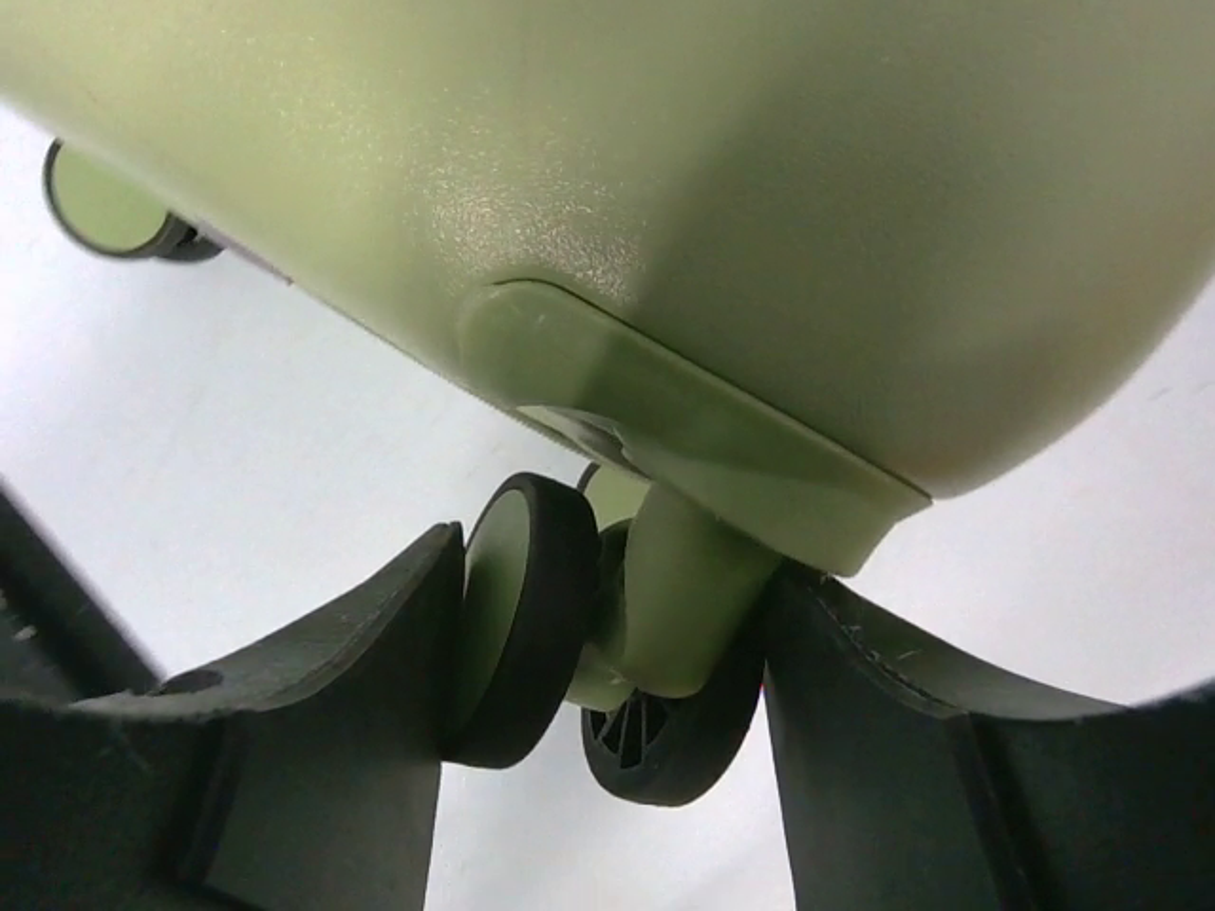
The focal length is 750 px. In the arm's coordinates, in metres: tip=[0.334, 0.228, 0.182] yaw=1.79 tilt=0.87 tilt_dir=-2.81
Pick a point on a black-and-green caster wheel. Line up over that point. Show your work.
Black-and-green caster wheel: pixel (523, 610)
Going straight down, the gripper lands at: (610, 544)
Gap right in the picture ≈ -0.010 m
Gap up in the picture ≈ -0.006 m
Picture right, in the arm's axes = (cos(yaw), sin(yaw)) = (cos(1.79), sin(1.79)) = (-0.217, 0.976)
Picture up, in the arm's axes = (-sin(yaw), cos(yaw)) = (-0.976, -0.217)
Move = gap right × picture right + gap up × picture up = -0.010 × (-0.217, 0.976) + (-0.006) × (-0.976, -0.217) = (0.008, -0.008) m
Target = tip + move = (0.334, 0.228) + (0.008, -0.008) = (0.342, 0.220) m
Length of the move = √(0.008² + (-0.008)²) = 0.011 m
Lined up to begin with (within 0.02 m)? 0.011 < 0.02, so yes
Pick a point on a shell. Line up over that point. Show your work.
Shell: pixel (762, 188)
Going straight down, the gripper lands at: (610, 544)
Gap right in the picture ≈ 0.027 m
Gap up in the picture ≈ 0.047 m
Picture right, in the arm's axes = (cos(yaw), sin(yaw)) = (cos(1.79), sin(1.79)) = (-0.217, 0.976)
Picture up, in the arm's axes = (-sin(yaw), cos(yaw)) = (-0.976, -0.217)
Move = gap right × picture right + gap up × picture up = 0.027 × (-0.217, 0.976) + 0.047 × (-0.976, -0.217) = (-0.052, 0.016) m
Target = tip + move = (0.334, 0.228) + (-0.052, 0.016) = (0.282, 0.244) m
Length of the move = √((-0.052)² + 0.016²) = 0.054 m
Lined up to begin with (within 0.02 m)? 0.054 ≥ 0.02, so no
